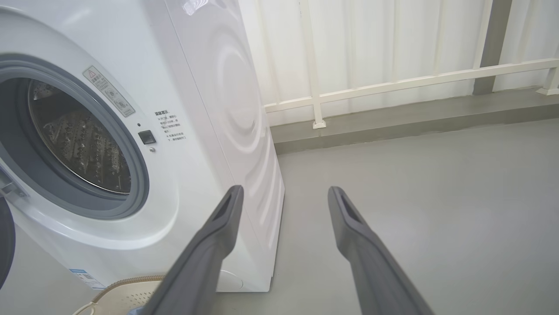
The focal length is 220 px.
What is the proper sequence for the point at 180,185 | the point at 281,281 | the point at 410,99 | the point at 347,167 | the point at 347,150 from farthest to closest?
the point at 410,99, the point at 347,150, the point at 347,167, the point at 281,281, the point at 180,185

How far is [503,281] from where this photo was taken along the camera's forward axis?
0.452 metres

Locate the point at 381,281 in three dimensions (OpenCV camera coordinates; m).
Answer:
(0.030, 0.031, 0.062)

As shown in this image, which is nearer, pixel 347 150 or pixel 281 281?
pixel 281 281

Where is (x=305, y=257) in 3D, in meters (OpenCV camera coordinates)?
(0.079, 0.244, 0.632)

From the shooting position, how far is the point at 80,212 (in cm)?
47.2

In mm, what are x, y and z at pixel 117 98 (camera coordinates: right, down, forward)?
(-241, -115, 313)

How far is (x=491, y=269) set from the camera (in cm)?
48.0

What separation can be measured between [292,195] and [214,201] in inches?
21.21

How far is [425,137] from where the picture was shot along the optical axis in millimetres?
1023

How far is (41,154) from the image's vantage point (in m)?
0.468

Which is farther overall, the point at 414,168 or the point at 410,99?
the point at 410,99

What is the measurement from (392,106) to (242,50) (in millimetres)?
1049

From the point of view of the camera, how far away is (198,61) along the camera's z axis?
0.336m

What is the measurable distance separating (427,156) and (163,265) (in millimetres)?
1034

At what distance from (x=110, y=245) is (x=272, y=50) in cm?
108.5

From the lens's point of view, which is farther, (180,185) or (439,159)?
(439,159)

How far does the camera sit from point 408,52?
1015 millimetres

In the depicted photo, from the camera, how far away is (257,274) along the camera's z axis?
50.1 cm

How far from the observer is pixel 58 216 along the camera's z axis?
1.608 feet

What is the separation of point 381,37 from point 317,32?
1.014ft

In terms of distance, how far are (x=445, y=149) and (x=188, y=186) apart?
103.8 cm

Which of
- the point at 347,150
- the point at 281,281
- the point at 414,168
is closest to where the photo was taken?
the point at 281,281
